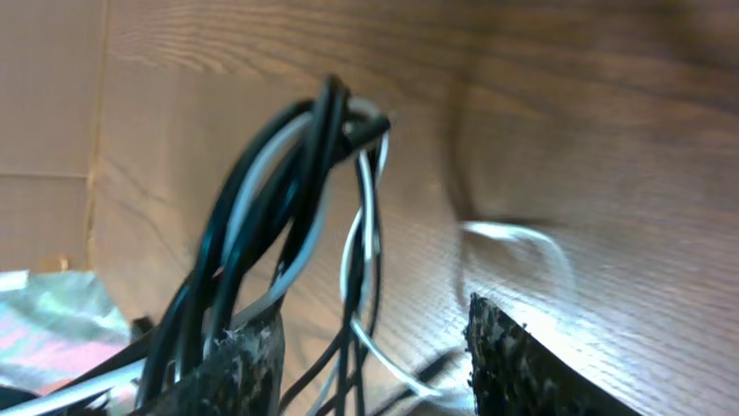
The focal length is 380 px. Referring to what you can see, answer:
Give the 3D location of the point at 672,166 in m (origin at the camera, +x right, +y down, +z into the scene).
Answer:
(0.133, -0.017, 0.161)

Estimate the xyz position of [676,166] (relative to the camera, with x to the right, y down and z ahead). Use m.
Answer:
(0.133, -0.017, 0.160)

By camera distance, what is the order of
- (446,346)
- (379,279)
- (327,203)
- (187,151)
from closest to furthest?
(446,346)
(379,279)
(327,203)
(187,151)

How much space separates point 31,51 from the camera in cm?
65.5

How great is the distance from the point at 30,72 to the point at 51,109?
0.217ft

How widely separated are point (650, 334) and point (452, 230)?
107 millimetres

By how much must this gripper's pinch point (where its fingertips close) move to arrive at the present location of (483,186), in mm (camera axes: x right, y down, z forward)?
(68, -46, 123)

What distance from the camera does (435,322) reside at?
0.783ft

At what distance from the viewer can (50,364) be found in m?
0.835

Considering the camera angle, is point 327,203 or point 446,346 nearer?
point 446,346

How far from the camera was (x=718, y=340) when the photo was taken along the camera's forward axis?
15.1 centimetres

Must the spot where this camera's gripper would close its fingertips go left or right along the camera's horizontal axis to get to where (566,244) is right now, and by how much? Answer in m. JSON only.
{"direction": "right", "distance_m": 0.101}

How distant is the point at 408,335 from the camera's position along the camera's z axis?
25.3cm

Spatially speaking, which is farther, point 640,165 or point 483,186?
point 483,186

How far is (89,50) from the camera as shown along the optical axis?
70.8 cm

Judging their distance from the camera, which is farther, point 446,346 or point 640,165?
point 446,346

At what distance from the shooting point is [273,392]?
3.34 inches

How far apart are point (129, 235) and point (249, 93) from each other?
0.414m

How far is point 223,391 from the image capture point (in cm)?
6.1

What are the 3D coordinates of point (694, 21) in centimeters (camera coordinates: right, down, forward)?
(13.7, -7.7, 15.6)

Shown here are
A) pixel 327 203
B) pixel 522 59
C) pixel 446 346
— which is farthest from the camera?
pixel 327 203

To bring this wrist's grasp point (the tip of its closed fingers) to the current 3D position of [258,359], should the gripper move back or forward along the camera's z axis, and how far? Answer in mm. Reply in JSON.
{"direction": "back", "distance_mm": 22}

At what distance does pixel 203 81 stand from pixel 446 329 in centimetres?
39.8

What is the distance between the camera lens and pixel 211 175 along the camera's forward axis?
1.435ft

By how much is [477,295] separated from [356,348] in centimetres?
11.4

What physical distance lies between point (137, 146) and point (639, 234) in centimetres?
66.7

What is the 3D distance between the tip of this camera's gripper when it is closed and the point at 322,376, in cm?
24.4
